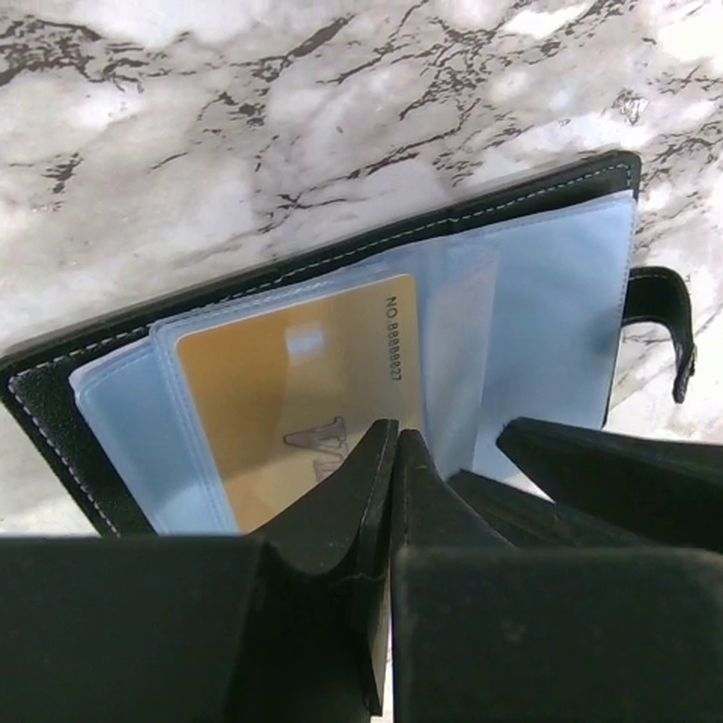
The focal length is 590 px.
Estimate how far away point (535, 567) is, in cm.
3.2
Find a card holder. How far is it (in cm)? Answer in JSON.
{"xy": [30, 380], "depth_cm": 11.2}
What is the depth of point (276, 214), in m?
0.124
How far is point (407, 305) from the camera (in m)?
0.140
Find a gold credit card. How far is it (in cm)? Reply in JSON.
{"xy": [291, 383], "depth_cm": 13.6}
